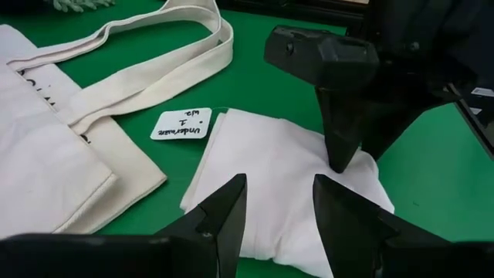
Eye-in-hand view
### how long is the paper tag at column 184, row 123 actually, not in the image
47 millimeters

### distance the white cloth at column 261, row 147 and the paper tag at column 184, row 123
73 millimeters

